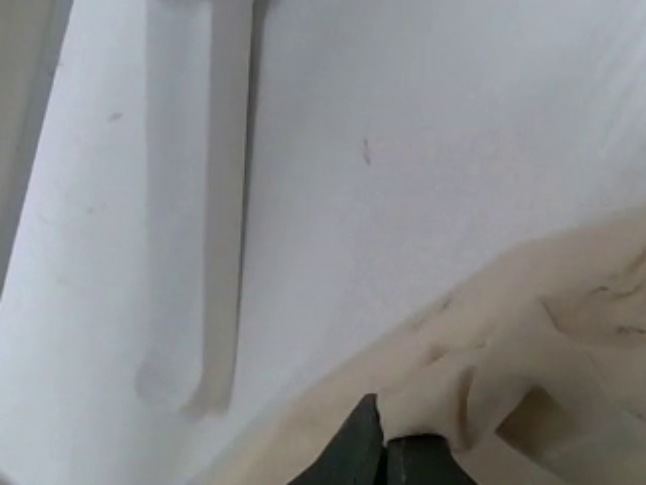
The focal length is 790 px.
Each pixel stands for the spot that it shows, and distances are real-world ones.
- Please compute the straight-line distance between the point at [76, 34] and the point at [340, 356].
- Straight-line distance, the point at [76, 34] to the point at [340, 356]: 0.166 meters.
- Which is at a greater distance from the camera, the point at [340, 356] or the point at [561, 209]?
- Depth comparison of the point at [340, 356] and the point at [561, 209]: the farther is the point at [340, 356].
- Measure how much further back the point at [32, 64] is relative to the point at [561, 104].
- Seen from the camera, the point at [32, 64] lies further off than the point at [561, 104] by about 0.112 meters.
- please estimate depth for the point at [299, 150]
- The distance from the camera to the point at [299, 150] is 0.280 meters.
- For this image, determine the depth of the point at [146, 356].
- From the viewpoint of this photo, the point at [146, 356] is 0.323 meters away.
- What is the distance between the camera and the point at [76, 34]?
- The point at [76, 34] is at a depth of 0.331 meters.
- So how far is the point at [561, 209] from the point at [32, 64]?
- The point at [561, 209] and the point at [32, 64] are 0.222 meters apart.
